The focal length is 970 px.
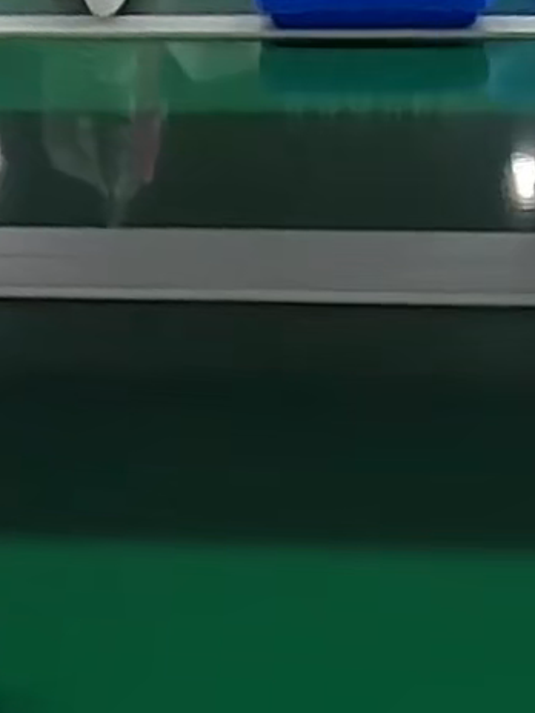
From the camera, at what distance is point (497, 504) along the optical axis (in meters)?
0.76

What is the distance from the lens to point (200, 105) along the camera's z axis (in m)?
1.36

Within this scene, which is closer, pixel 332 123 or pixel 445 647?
pixel 445 647

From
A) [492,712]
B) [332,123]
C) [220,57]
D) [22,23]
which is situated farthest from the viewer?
[220,57]

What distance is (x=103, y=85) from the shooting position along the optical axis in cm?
115.2

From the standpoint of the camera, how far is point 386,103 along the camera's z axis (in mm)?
1156

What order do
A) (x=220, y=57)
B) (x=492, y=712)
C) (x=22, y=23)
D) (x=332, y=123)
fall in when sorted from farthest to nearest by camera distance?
(x=220, y=57) > (x=332, y=123) > (x=22, y=23) > (x=492, y=712)

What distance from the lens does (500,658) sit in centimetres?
74.8

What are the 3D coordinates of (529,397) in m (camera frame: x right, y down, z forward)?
(0.206, 0.032, 0.758)

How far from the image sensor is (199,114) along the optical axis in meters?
1.37

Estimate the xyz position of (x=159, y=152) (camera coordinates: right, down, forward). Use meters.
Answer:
(-0.149, -0.281, 1.374)

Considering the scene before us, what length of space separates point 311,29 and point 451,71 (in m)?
0.18

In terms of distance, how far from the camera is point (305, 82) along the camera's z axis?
113.5 centimetres

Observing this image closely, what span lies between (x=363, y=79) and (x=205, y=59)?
0.963ft

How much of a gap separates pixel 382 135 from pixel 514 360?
0.50 meters

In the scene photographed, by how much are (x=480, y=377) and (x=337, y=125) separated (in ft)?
1.64

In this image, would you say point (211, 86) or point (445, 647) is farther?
point (211, 86)

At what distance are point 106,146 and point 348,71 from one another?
0.30 metres

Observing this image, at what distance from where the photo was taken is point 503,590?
753mm

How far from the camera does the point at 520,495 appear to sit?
760mm

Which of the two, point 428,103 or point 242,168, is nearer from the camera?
point 428,103

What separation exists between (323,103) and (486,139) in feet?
0.67

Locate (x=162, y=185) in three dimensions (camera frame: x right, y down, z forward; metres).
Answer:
(-0.147, -0.240, 1.390)
